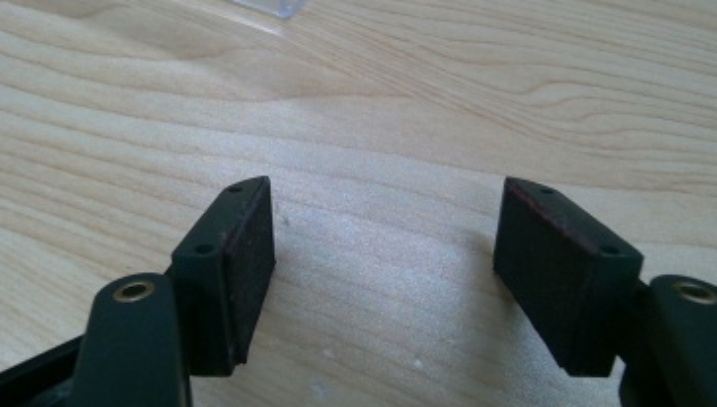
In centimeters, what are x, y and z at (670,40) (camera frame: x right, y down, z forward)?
(10.9, -5.7, 14.9)

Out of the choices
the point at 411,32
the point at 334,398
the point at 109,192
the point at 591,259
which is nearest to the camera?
the point at 591,259

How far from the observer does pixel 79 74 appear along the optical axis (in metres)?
0.13

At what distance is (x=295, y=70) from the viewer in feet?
0.45

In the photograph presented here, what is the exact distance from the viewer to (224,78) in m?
0.13

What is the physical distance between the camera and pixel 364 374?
9.4 centimetres

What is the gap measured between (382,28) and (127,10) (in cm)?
9.2

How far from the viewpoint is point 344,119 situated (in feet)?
0.42

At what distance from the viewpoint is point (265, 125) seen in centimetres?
12.6

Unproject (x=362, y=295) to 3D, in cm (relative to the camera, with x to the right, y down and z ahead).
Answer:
(0.1, 2.2, 10.3)

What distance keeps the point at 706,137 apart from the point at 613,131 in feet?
0.09

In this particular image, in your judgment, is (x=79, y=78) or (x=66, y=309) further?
(x=79, y=78)

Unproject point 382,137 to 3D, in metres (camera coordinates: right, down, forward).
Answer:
(0.007, -0.019, 0.125)

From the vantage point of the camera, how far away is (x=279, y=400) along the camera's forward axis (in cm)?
9.1

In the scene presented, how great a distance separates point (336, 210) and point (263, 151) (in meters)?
0.03

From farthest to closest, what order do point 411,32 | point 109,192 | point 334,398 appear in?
point 411,32 → point 109,192 → point 334,398

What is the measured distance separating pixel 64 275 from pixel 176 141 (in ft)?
0.15

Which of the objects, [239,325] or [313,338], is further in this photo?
[313,338]

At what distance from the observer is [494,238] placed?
0.364 ft

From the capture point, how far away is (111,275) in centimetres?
10.3

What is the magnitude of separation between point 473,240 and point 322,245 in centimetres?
3.8

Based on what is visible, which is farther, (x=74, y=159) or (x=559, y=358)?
(x=74, y=159)
